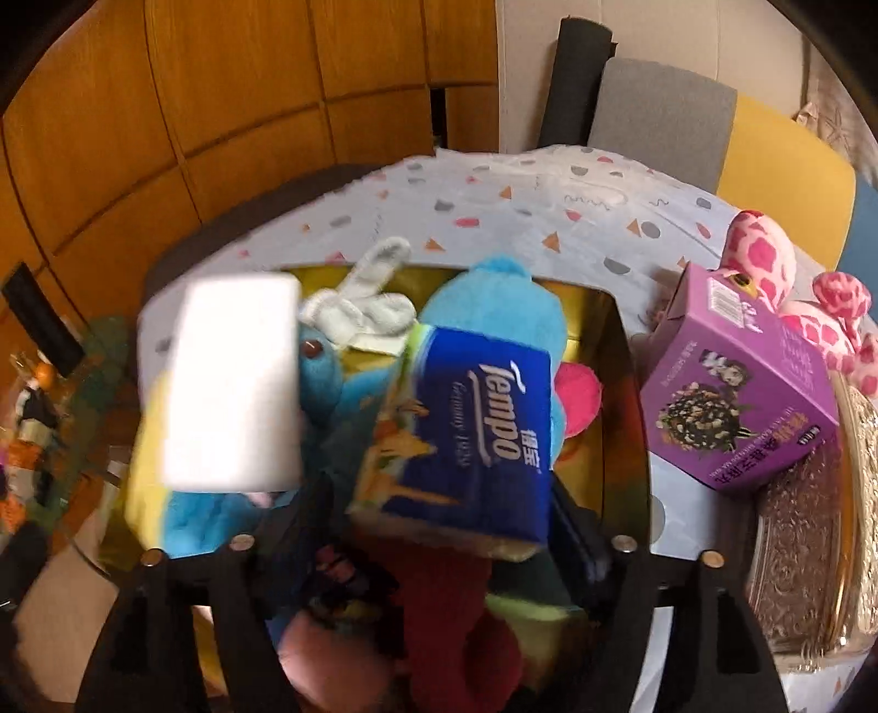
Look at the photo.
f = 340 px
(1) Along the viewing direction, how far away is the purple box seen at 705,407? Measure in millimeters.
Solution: 131mm
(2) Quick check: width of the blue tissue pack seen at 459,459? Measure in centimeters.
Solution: 5.2cm
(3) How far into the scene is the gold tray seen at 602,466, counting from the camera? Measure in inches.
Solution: 7.1in
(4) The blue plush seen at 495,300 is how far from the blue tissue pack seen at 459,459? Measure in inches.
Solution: 4.2in
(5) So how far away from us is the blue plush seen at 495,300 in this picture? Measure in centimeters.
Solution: 17.2cm
